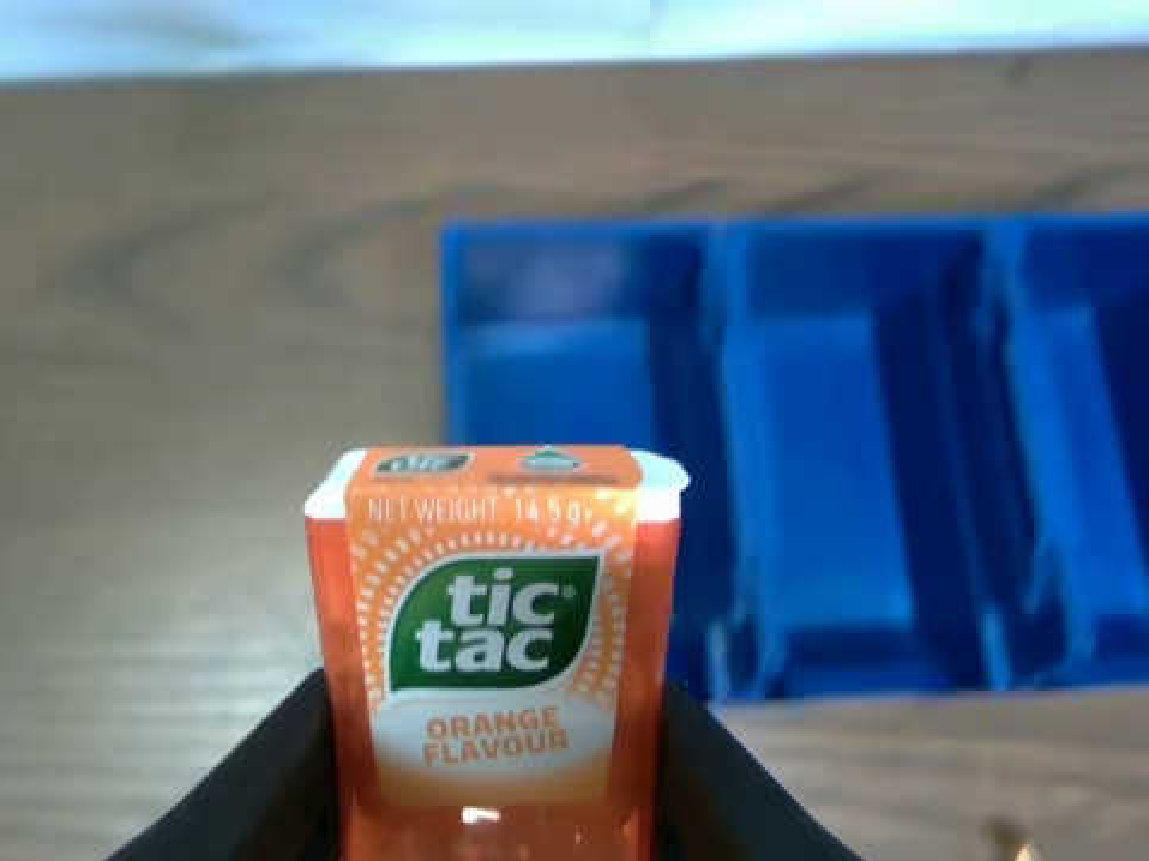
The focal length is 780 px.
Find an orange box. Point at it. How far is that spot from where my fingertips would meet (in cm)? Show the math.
Where the fingertips would meet: at (482, 721), depth: about 9.6 cm
Orange box: at (492, 550), depth: about 6.9 cm
Ahead = object depth - fingertip depth = 6.9 - 9.6 = -2.7 cm
Right of the fingertips: about 0.1 cm
Down from the fingertips: about -2.5 cm
Total distance = sqrt(ahead^2 + right^2 + down^2) = sqrt((-2.7)^2 + 0.1^2 + (-2.5)^2) = 3.7 cm
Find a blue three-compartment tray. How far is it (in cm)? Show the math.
Location: (946, 396)
Edges: (853, 221), (859, 691)
Apparent size = sqrt((859 - 853)^2 + (691 - 221)^2) = 470 px
Real size: about 17.1 cm
Distance = focal length * real size / apparent size = 780 * 17.1 / 470 = 28.4 cm
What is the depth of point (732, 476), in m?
0.25
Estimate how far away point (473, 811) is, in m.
0.07
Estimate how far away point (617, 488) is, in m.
0.07
